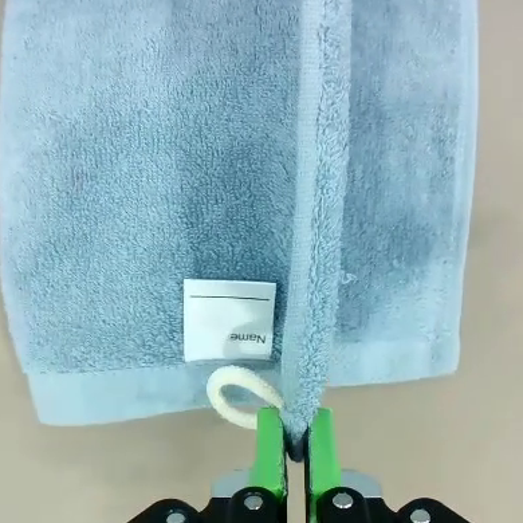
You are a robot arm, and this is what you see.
<question>Do you know how wide the white tag seen at (229, 318) is, in cm? Digits only.</question>
<answer>3.4</answer>
